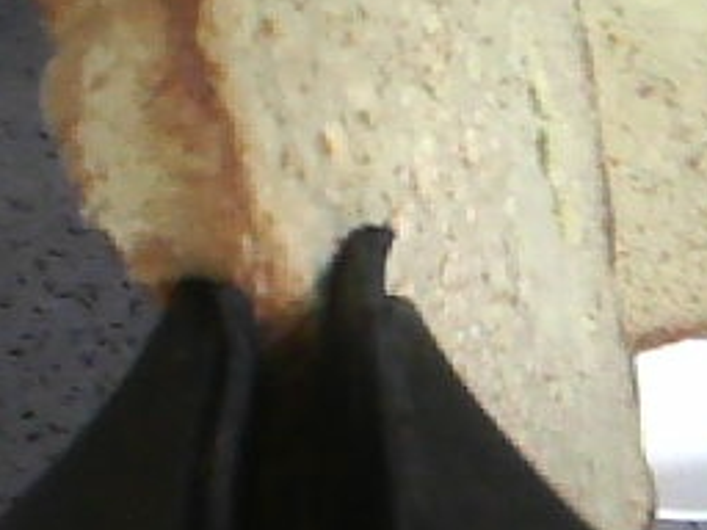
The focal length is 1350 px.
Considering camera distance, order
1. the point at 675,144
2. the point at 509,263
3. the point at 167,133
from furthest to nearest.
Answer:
the point at 675,144 > the point at 509,263 > the point at 167,133

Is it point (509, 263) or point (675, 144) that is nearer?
point (509, 263)

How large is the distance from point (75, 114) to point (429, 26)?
40mm

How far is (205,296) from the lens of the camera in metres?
0.114

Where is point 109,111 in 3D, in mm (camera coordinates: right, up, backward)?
(-21, 13, -117)

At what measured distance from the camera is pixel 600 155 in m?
0.168

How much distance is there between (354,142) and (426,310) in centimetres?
1.9

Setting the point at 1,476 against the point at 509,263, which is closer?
the point at 509,263

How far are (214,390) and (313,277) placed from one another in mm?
23

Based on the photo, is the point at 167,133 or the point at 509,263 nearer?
the point at 167,133

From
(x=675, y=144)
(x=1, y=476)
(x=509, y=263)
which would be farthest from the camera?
(x=675, y=144)

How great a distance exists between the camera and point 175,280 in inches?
4.62

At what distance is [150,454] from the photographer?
0.295 ft

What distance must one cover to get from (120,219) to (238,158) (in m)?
0.013

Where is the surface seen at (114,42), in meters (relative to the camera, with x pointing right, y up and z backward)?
(-0.021, 0.019, -0.116)

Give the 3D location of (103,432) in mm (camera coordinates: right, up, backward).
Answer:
(-17, -11, -94)

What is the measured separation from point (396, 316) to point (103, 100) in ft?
0.103

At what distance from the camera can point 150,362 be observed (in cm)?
10.4

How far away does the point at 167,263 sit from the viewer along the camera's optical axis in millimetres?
117

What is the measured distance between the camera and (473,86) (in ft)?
0.476

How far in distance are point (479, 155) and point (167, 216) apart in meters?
0.042

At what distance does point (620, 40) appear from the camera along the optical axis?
27.5 centimetres

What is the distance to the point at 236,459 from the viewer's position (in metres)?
0.098
